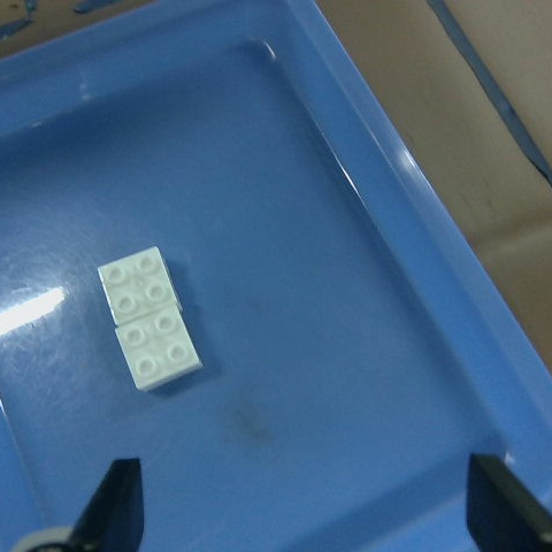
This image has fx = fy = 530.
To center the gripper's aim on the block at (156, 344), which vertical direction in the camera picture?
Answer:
Direction: up.
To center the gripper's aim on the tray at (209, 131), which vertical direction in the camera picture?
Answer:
Direction: up.
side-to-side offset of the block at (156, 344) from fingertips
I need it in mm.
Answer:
Estimate: 63mm to the left.
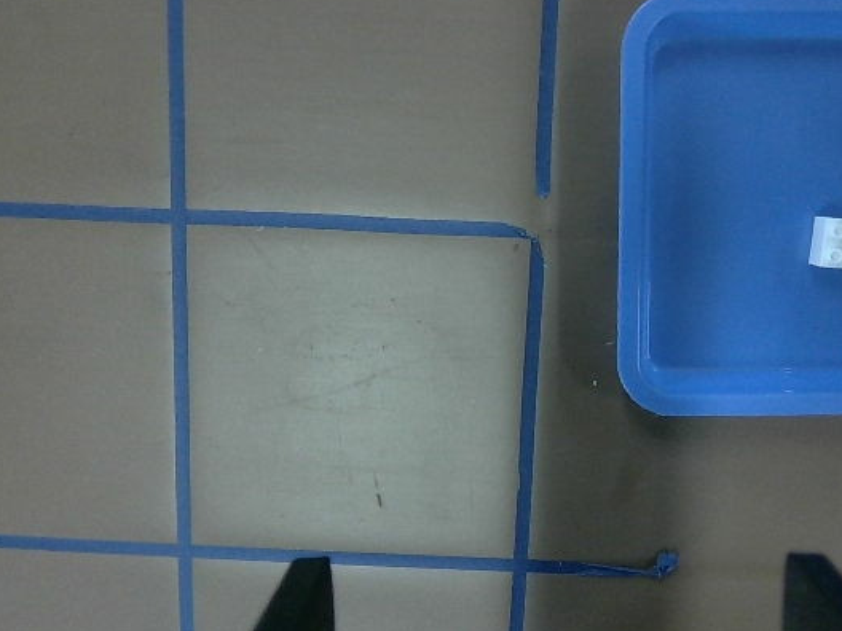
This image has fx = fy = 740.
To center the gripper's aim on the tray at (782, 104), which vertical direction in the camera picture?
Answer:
Direction: up.
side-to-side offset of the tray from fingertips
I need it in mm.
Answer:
Estimate: 165mm to the right.
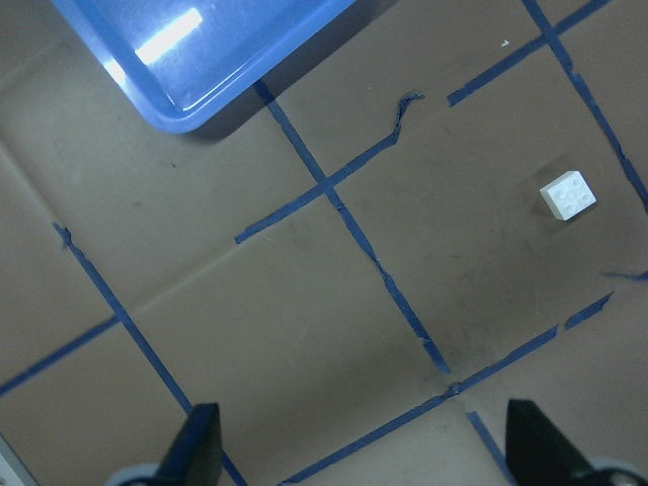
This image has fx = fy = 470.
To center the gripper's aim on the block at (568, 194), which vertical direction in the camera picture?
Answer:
Direction: up.
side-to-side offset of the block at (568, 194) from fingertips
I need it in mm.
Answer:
Estimate: 199mm to the right.
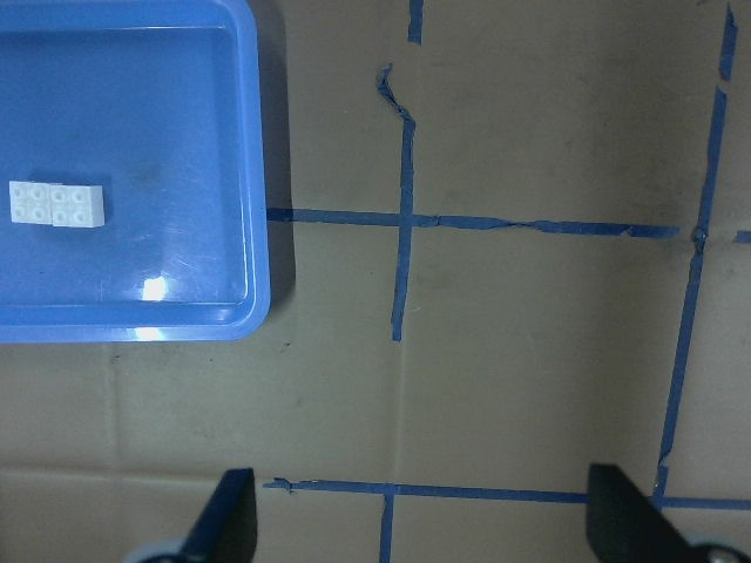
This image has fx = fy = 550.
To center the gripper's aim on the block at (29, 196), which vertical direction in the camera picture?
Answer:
Direction: up.
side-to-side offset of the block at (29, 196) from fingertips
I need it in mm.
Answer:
Estimate: 282mm to the left.
